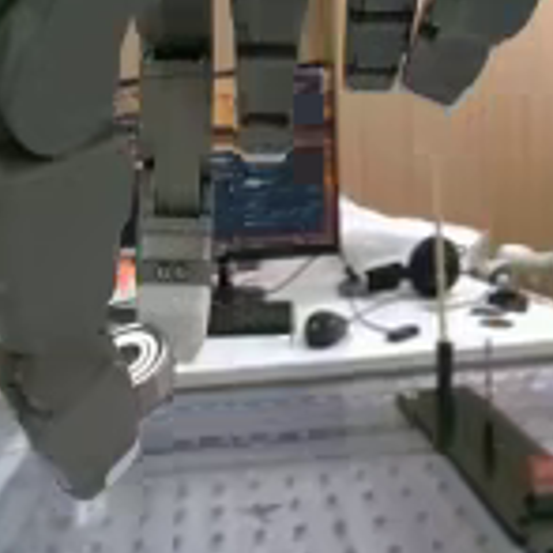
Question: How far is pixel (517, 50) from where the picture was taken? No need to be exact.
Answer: ~2.8 meters

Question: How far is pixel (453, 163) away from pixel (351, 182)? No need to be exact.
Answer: ~0.6 meters

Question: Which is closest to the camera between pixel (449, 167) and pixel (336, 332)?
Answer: pixel (336, 332)

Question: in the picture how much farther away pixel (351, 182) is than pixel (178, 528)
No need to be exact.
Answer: ~2.3 meters

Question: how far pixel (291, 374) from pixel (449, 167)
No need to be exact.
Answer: ~2.2 meters

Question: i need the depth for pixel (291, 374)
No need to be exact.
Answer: ~0.8 meters

